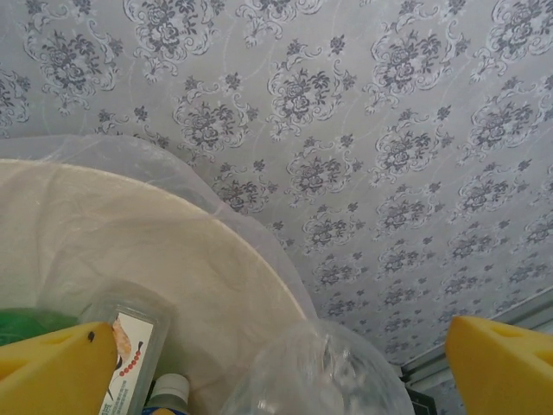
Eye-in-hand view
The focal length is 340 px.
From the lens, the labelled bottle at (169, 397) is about 26.1cm away.
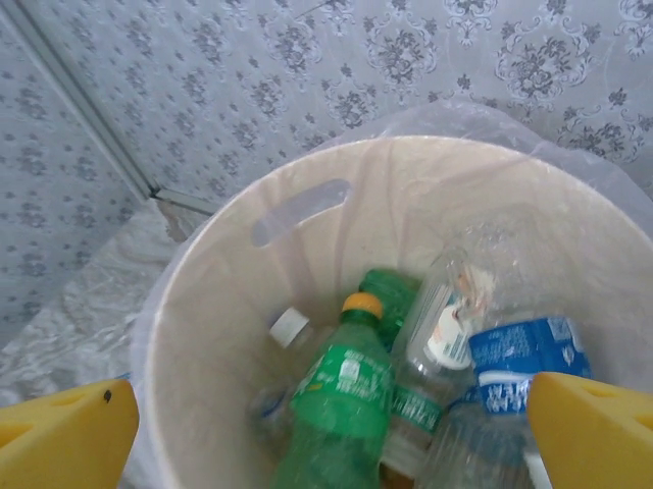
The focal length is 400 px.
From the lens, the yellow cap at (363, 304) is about 30.0cm away.
